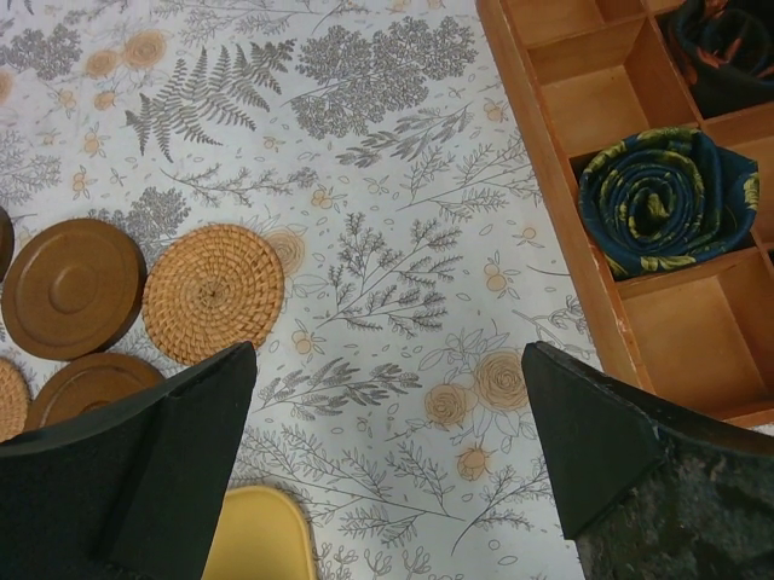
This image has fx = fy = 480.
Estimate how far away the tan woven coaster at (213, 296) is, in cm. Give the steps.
Actual size ~ 10.7 cm
Opposite edges: (142, 311), (281, 273)
Size in pixels = sqrt((281 - 142)**2 + (311 - 273)**2) = 144 px
Depth = focal length * actual size / size in pixels = 480 * 10.7 / 144 = 35.7 cm
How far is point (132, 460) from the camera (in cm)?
8.0
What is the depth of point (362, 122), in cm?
36.5
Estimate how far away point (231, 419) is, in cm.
12.8
